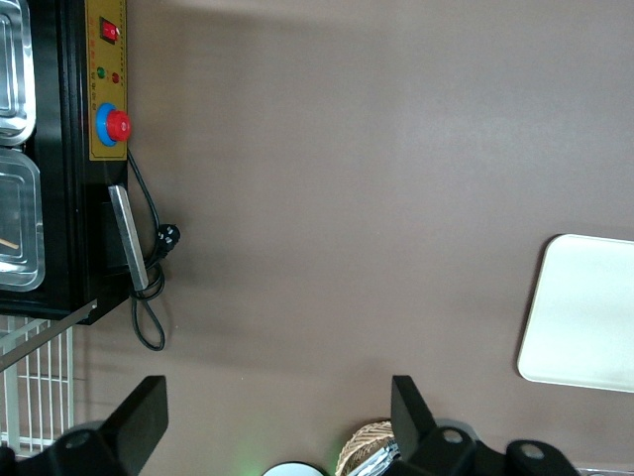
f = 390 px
Input: distance from camera to the spot at pixel column 468, row 62? Measure in centimetres. Round it. Digits only.
Output: 55
Input: distance from camera to the spot at pixel column 119, row 98? Measure in centimetres. Round it. Digits only.
Output: 54
Input: distance from camera to the spot at pixel column 575, row 410? Measure in centimetres. Round it. Digits only.
Output: 67
Input: distance from camera to the spot at pixel column 306, row 212? Measure in centimetres. Round it. Digits only.
Output: 60
